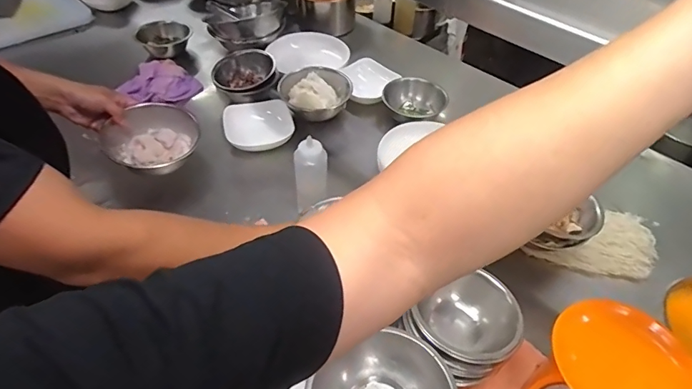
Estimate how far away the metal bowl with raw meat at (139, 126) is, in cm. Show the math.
Edge pixels: (98, 137), (199, 137)
True size ≈ 19.1 cm
Size in pixels = 199 − 98 = 101 px
Focal length ≈ 440 px
Depth = focal length × true size ÷ size in pixels = 440 × 19.1 ÷ 101 = 83.2 cm
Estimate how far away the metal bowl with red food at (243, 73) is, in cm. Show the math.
Edge pixels: (210, 76), (276, 76)
True size ≈ 16.1 cm
Size in pixels = 276 − 210 = 66 px
Depth = focal length × true size ÷ size in pixels = 440 × 16.1 ÷ 66 = 107.3 cm
